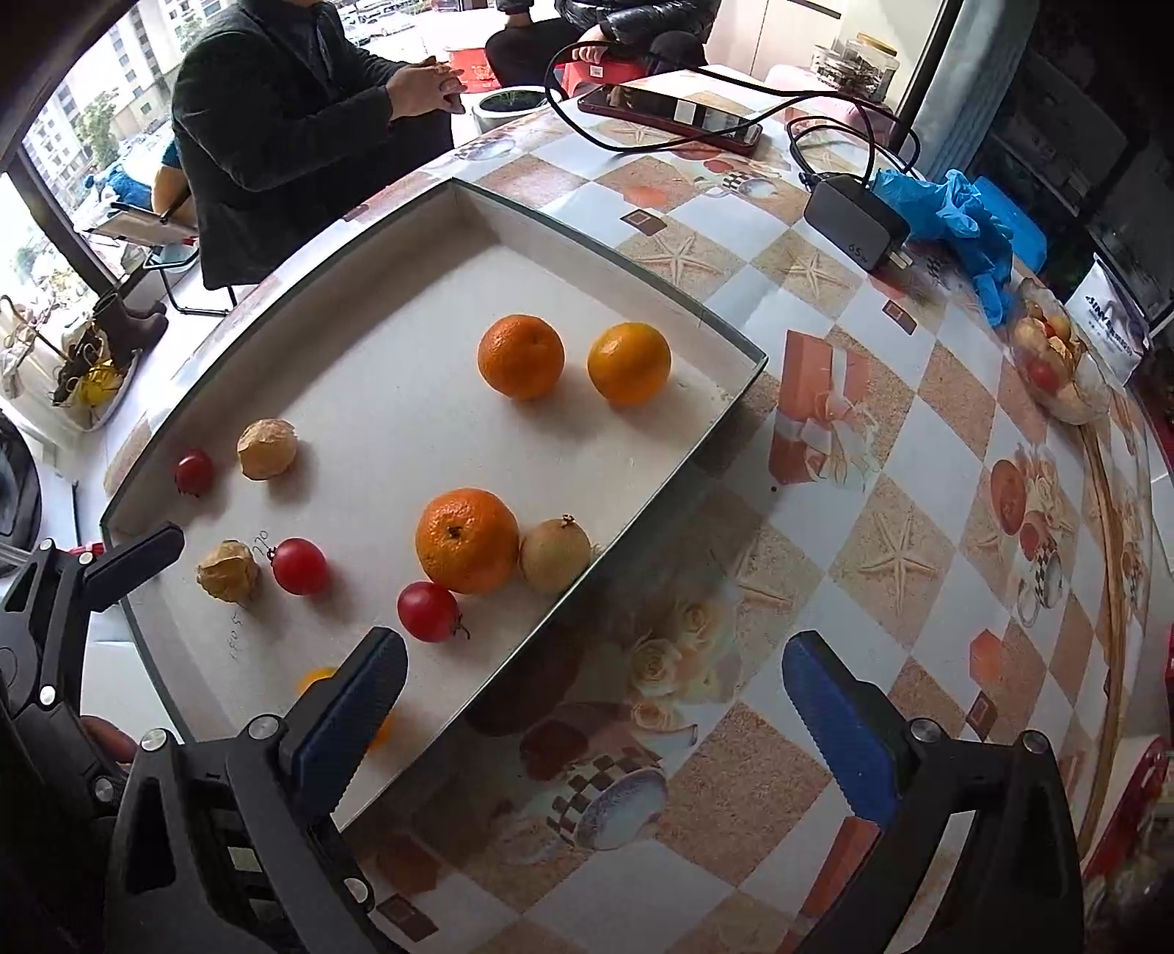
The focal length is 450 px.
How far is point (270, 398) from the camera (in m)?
0.192
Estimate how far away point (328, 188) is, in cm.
55.2
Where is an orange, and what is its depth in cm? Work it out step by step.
Pixel: (519, 352)
Opposite edges: (502, 393), (540, 318)
Span in the image = √((540 − 502)² + (393 − 318)²) = 84 px
True span ≈ 3.4 cm
Distance = focal length × true span / span in the image = 450 × 3.4 / 84 = 18.2 cm
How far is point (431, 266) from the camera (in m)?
0.222
